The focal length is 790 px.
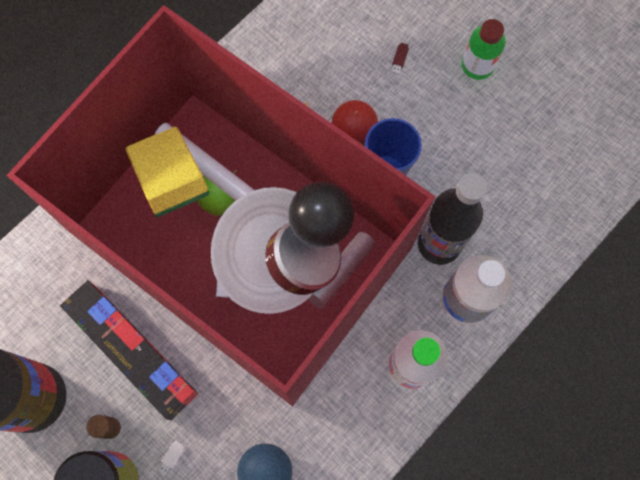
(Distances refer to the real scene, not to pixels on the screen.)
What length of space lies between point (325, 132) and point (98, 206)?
363 millimetres

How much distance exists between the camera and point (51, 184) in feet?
3.05

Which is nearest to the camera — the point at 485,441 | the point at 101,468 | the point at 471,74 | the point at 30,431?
the point at 101,468

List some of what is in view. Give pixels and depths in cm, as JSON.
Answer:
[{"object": "ball", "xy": [265, 464], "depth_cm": 91.9}]

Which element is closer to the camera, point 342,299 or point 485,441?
point 342,299

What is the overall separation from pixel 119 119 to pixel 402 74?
404 mm

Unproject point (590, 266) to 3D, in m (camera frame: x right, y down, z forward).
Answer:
(0.603, 0.059, 1.762)

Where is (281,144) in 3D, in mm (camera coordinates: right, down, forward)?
(-50, -124, 1030)

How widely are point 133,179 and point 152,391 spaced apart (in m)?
0.29

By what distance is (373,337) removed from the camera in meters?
1.02

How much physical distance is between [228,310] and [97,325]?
165 mm

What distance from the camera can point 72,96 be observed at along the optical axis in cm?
186.6

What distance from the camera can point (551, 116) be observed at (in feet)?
3.63

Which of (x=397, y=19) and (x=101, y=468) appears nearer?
(x=101, y=468)

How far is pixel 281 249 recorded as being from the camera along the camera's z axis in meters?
0.88

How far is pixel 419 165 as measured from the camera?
1.09 metres

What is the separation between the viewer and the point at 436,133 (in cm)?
110.0

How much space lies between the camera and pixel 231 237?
91.2 centimetres
